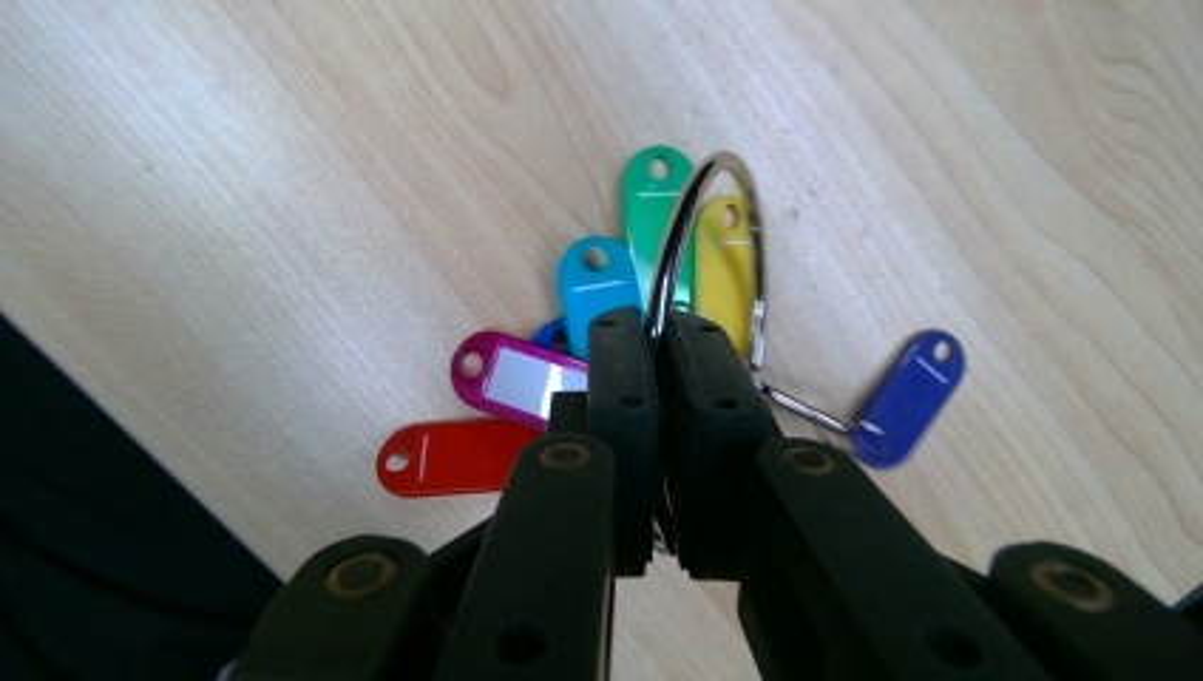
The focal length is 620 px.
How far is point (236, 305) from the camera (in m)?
0.162
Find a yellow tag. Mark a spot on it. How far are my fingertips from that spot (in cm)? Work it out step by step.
Where the fingertips would meet: at (649, 376), depth ≈ 11.2 cm
Yellow tag: at (724, 282), depth ≈ 17.3 cm
Ahead = object depth − fingertip depth = 17.3 − 11.2 = 6.1 cm
Right of the fingertips ≈ 2.6 cm
Down from the fingertips ≈ -2.3 cm
Distance = √(ahead² + right² + down²) = √(6.1² + 2.6² + (-2.3)²) = 7.0 cm
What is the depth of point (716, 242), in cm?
17.2
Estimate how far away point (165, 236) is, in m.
0.157
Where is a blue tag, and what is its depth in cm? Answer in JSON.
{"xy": [920, 381], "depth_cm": 18.9}
